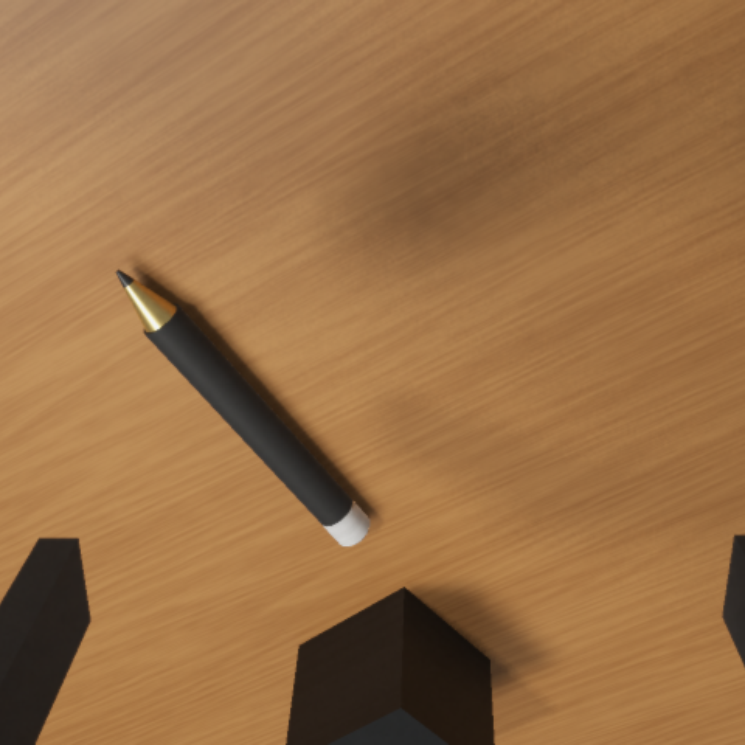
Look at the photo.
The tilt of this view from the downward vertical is 36°.
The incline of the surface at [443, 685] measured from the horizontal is 90°.
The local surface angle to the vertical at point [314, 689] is 0°.
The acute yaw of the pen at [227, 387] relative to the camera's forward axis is 37°.
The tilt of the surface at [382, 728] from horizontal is 1°.
